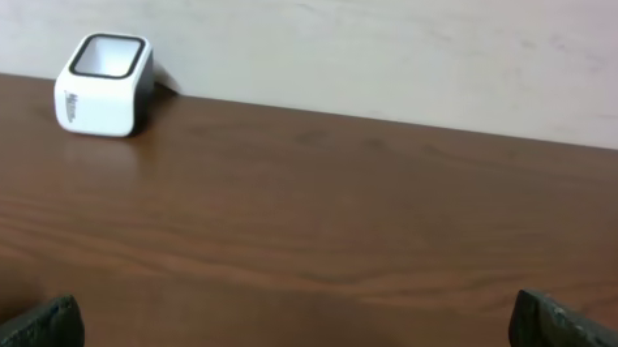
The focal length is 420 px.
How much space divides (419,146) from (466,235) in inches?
7.06

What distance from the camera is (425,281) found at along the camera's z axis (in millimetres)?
346

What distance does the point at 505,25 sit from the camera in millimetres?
540

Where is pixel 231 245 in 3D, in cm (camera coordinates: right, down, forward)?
(-6.5, 6.0, 34.9)

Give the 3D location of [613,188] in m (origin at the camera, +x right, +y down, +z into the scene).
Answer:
(0.373, 0.018, 0.532)

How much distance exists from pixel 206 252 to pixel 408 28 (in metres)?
0.38

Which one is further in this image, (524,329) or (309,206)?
(309,206)

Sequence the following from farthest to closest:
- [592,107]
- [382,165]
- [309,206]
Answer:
1. [592,107]
2. [382,165]
3. [309,206]

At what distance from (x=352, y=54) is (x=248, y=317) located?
386 mm

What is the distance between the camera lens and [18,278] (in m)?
0.29

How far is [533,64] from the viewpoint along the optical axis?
1.855 ft

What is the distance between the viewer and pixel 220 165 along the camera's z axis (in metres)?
0.46

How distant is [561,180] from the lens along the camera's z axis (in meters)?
0.53

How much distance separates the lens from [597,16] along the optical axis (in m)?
0.53

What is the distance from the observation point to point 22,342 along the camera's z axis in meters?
0.07

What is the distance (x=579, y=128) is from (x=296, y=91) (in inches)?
15.87

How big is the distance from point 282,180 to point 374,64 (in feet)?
0.75

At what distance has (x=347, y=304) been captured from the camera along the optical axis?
31.2 centimetres

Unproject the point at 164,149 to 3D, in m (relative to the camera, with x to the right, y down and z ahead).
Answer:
(-0.161, -0.027, 0.467)

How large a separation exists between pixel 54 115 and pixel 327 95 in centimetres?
35.2

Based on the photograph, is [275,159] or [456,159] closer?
[275,159]

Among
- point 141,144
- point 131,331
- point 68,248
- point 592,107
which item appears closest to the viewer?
point 131,331

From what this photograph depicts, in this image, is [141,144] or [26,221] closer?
[26,221]
